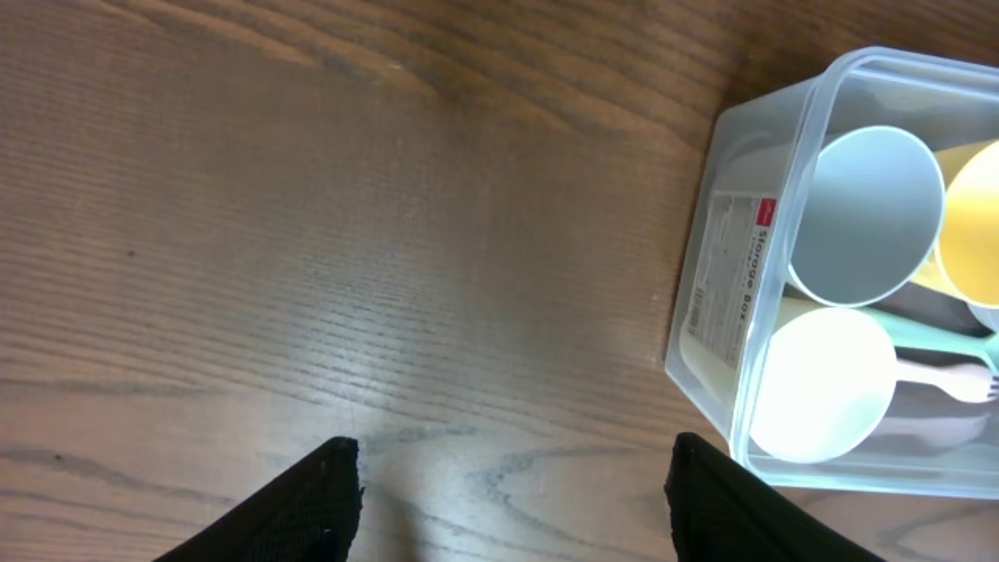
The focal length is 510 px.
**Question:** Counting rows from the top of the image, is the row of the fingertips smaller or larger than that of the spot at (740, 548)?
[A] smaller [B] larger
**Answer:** A

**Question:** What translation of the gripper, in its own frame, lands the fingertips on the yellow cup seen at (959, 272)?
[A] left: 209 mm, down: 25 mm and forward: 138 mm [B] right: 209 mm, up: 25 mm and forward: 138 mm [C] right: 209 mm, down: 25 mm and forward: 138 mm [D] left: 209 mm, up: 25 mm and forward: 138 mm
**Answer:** C

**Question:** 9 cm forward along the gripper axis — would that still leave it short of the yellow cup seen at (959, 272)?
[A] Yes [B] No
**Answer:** A

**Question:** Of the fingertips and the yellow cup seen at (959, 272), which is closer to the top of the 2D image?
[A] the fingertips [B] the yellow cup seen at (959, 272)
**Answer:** B

